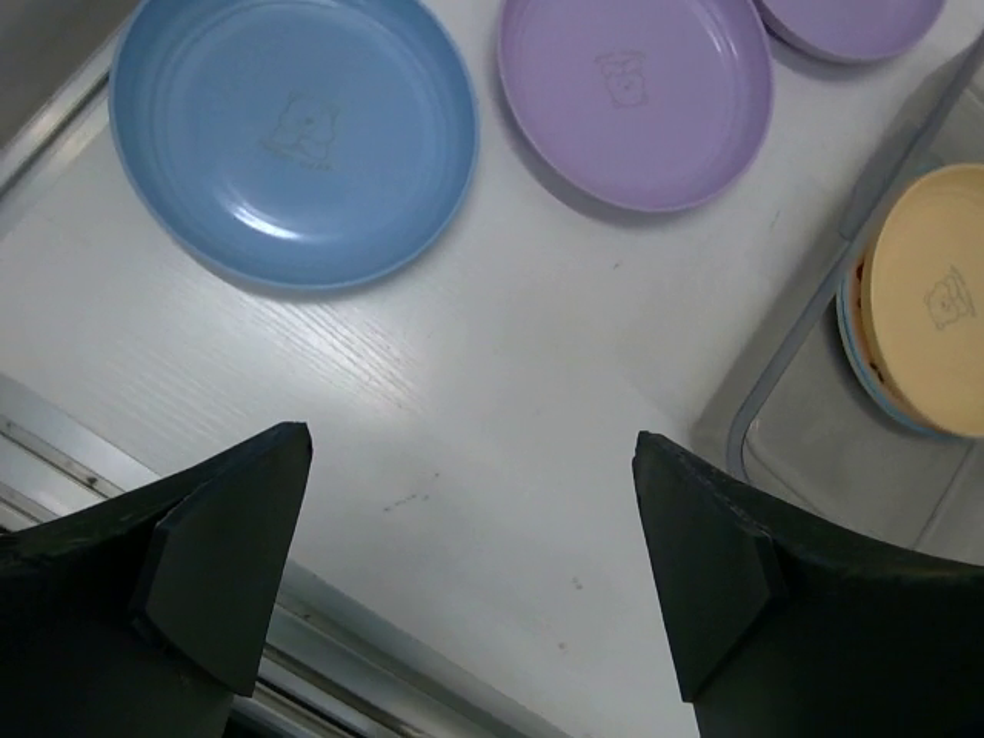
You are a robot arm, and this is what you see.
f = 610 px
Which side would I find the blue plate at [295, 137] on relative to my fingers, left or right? Left
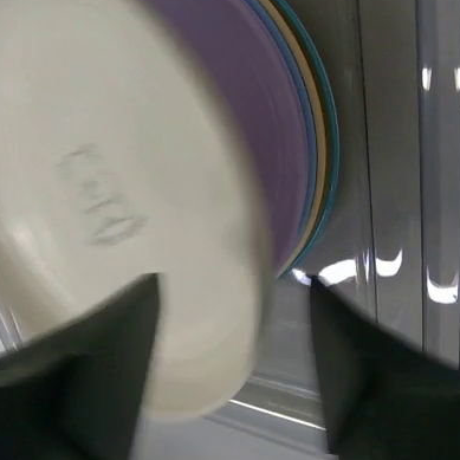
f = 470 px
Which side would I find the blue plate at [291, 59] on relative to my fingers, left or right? Right
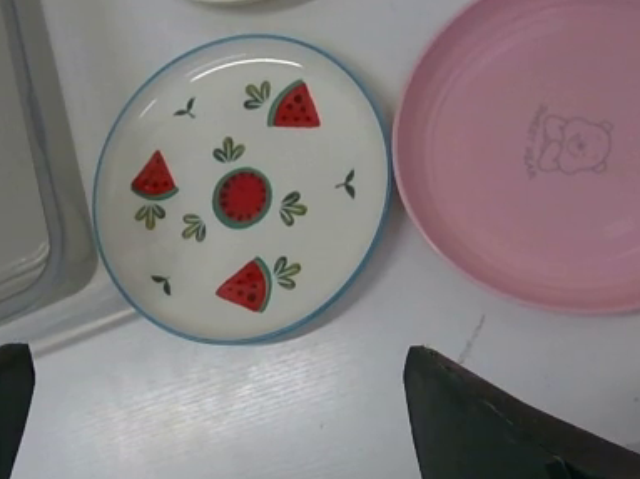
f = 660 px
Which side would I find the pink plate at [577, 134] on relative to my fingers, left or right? Right
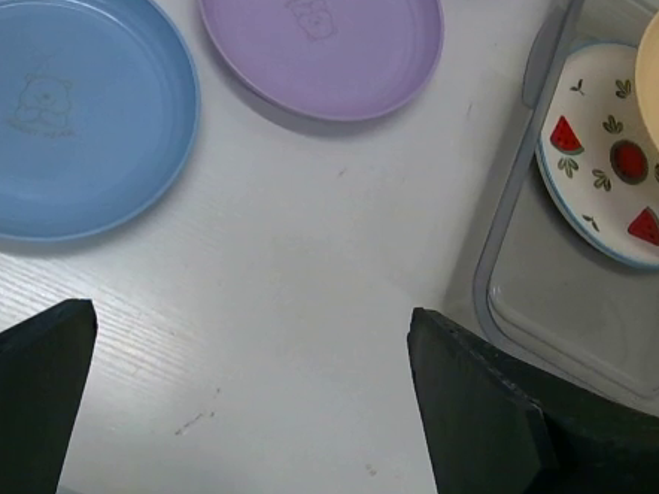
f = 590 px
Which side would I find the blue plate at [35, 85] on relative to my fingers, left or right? Left
